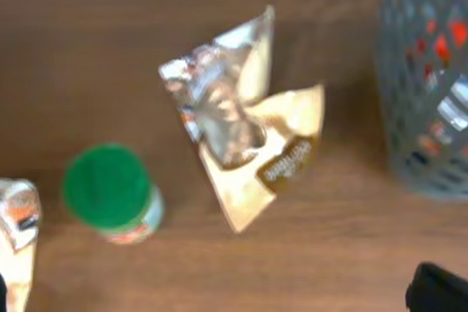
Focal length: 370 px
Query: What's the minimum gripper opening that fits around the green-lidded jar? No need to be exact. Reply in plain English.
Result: It's about 60 millimetres across.
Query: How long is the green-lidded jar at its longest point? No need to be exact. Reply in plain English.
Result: Probably 92 millimetres.
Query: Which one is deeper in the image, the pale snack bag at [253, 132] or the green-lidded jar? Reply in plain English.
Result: The pale snack bag is farther.
